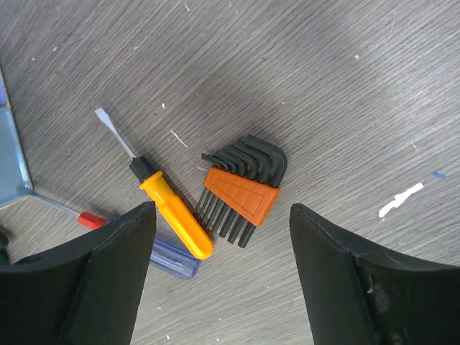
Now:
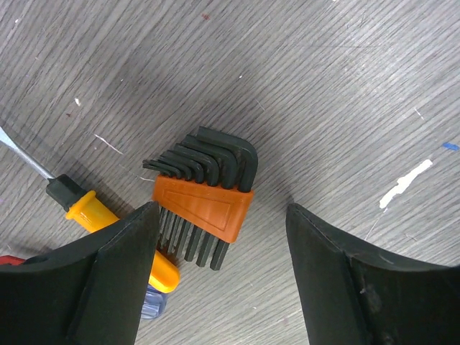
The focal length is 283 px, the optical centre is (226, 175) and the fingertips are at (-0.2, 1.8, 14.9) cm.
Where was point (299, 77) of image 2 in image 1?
[325, 108]
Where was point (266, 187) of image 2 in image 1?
[290, 187]
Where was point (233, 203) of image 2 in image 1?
[264, 195]
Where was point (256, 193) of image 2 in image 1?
[283, 191]
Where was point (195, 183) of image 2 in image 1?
[238, 176]
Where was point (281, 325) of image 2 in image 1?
[287, 307]
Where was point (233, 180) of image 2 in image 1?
[266, 178]
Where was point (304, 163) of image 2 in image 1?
[322, 172]
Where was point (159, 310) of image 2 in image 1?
[192, 274]
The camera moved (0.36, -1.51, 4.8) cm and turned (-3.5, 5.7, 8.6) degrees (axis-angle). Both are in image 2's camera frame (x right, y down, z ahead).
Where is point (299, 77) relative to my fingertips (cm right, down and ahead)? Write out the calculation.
In image 1: (325, 108)
Lens distortion: small
Corrected for the turn = (325, 108) rotated by (3.5, -5.7, -8.6) degrees = (284, 80)
Disparity in x = 284 − 299 = -15 px
Pixels from centre = 284 − 226 = 58 px
Depth = (focal length × move right − pixels from centre × move ahead) / disparity = (283 × 0.36 − 58 × 4.8) / (-15) = (101.88 − 278.4) / (-15) = -176.52 / (-15) = 11.8 cm
Right of the camera = (x − centre x) × depth / focal length = (299 − 226) × 11.8 / 283 = 3.0 cm
Down from the camera = (y − centre y) × depth / focal length = (77 − 175) × 11.8 / 283 = -4.1 cm
From the fingertips = (right, down, depth) − fingertips = (3.0, -4.1, 11.8) − (-0.2, 1.8, 14.9) = (3.2, -5.9, -3.1) cm
Between the fingers? no
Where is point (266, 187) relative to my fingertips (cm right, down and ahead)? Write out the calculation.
In image 1: (290, 187)
Lens distortion: small
Corrected for the turn = (290, 187) rotated by (3.5, -5.7, -8.6) degrees = (261, 162)
Disparity in y = 162 − 187 = -25 px
Pixels from centre = 162 − 175 = -13 px
Depth = (focal length × move down − pixels from centre × move ahead) / disparity = (283 × (-1.51) − (-13) × 4.8) / (-25) = (-427.33 − (-62.4)) / (-25) = -364.93 / (-25) = 14.6 cm
Right of the camera = (x − centre x) × depth / focal length = (266 − 226) × 14.6 / 283 = 2.1 cm
Down from the camera = (y − centre y) × depth / focal length = (187 − 175) × 14.6 / 283 = 0.6 cm
From the fingertips = (right, down, depth) − fingertips = (2.1, 0.6, 14.6) − (-0.2, 1.8, 14.9) = (2.3, -1.2, -0.3) cm
Between the fingers? maybe
